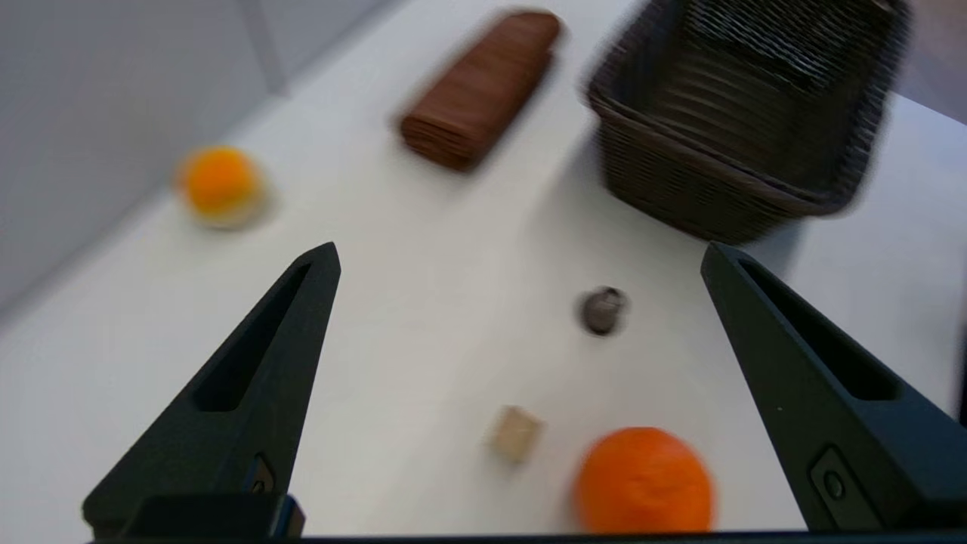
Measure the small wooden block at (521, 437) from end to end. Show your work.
Physical size ~ 2.6 cm
Endpoints: (497, 425), (535, 444)
Apparent size = sqrt((535 - 497)**2 + (444 - 425)**2) = 42 px
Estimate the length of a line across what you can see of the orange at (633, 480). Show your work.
Physical size ~ 7.2 cm
Endpoints: (576, 480), (710, 480)
Apparent size = 710 - 576 = 134 px
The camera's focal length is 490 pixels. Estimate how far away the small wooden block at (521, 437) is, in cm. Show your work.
Distance from the camera = focal length * physical size / apparent size = 490 * 2.6 / 42 = 30.3 cm
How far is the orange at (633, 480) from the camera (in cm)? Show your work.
Distance from the camera = focal length * physical size / apparent size = 490 * 7.2 / 134 = 26.3 cm
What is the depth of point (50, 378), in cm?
31.2
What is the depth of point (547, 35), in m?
0.451
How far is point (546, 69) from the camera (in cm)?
47.4
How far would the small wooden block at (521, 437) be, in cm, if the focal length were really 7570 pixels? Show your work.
Distance from the camera = focal length * physical size / apparent size = 7570 * 2.6 / 42 = 468.6 cm
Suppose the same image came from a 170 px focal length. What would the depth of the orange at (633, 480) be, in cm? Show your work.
Distance from the camera = focal length * physical size / apparent size = 170 * 7.2 / 134 = 9.1 cm
